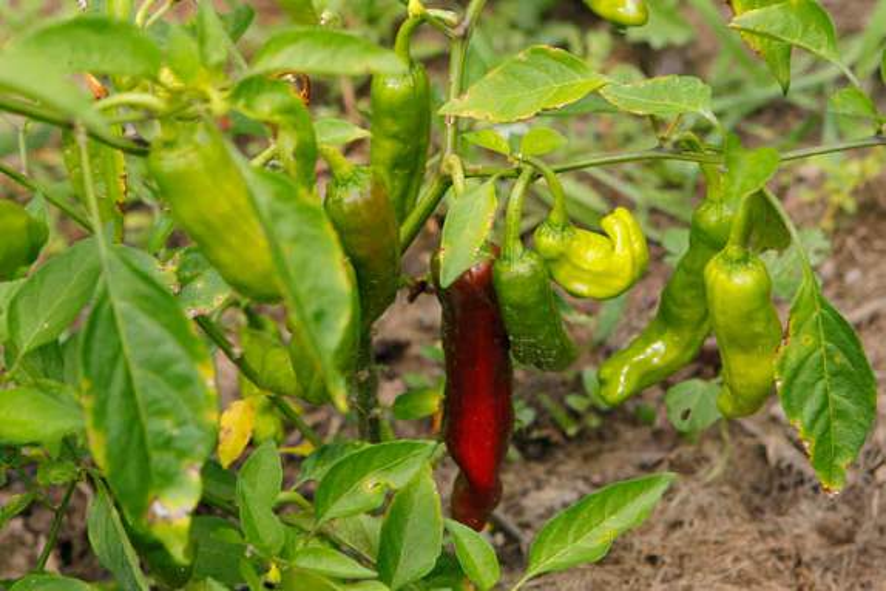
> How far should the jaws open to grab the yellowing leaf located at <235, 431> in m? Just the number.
0.014
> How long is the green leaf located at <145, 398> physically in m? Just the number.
0.103
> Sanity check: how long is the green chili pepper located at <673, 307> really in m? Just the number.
0.112
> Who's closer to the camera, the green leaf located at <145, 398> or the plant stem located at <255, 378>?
green leaf
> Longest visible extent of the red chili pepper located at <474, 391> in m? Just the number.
0.112
